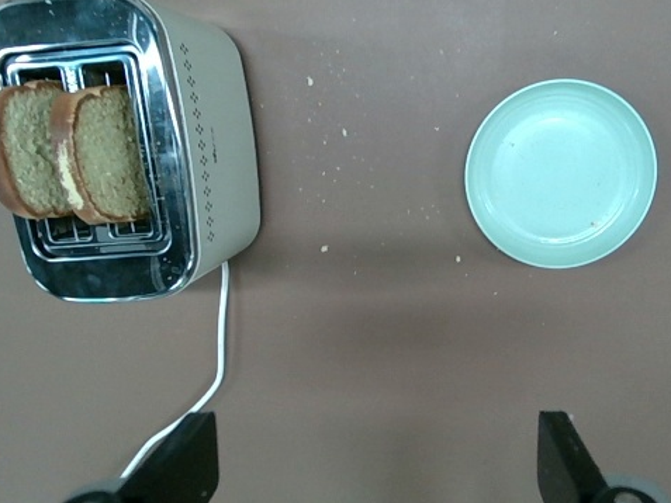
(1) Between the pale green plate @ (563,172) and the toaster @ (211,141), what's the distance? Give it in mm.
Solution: About 353 mm.
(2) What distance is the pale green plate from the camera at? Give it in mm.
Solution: About 581 mm.
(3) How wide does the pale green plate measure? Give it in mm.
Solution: About 198 mm.
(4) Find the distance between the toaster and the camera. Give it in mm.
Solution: About 476 mm.
